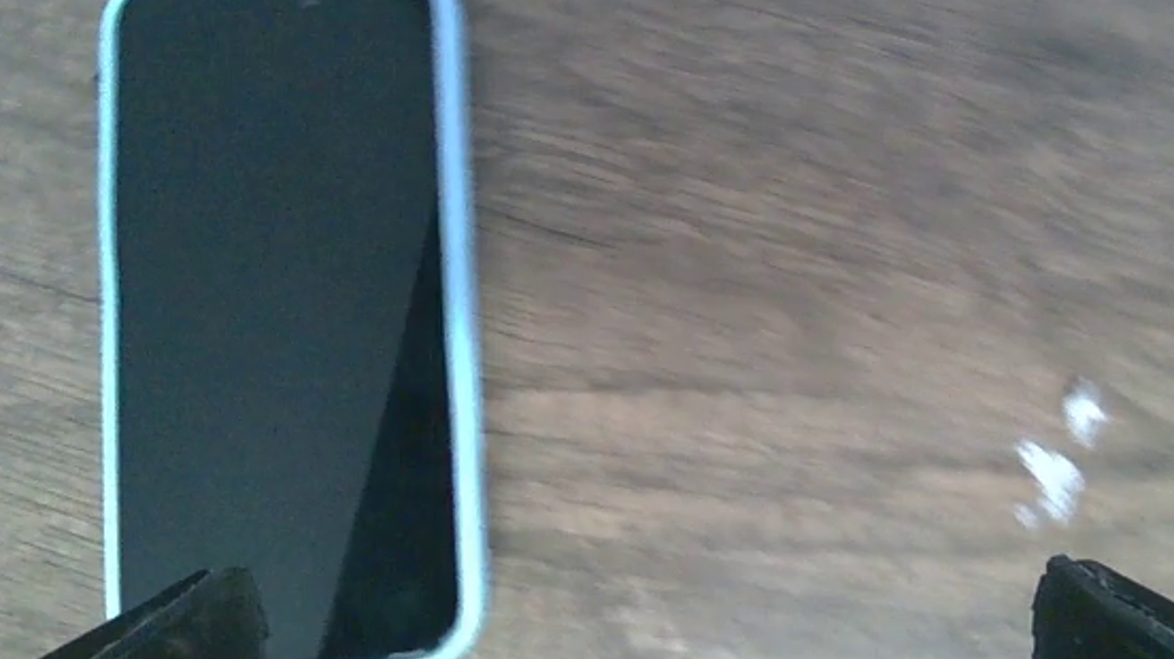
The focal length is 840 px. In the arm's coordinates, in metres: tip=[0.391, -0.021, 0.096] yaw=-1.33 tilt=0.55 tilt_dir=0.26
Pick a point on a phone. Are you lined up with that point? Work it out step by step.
Phone: at (290, 368)
Spot straight below the gripper: (651, 518)
Error right in the picture ≈ -0.074 m
Error up in the picture ≈ 0.031 m
Picture right, in the arm's axes = (cos(yaw), sin(yaw)) = (cos(-1.33), sin(-1.33)) = (0.238, -0.971)
Picture up, in the arm's axes = (-sin(yaw), cos(yaw)) = (0.971, 0.238)
Move = error right × picture right + error up × picture up = -0.074 × (0.238, -0.971) + 0.031 × (0.971, 0.238) = (0.012, 0.079) m
Goal = tip + move = (0.391, -0.021) + (0.012, 0.079) = (0.403, 0.058) m
Length of the move = √(0.012² + 0.079²) = 0.080 m
Lined up (within 0.02 m)? 0.080 ≥ 0.02, so no
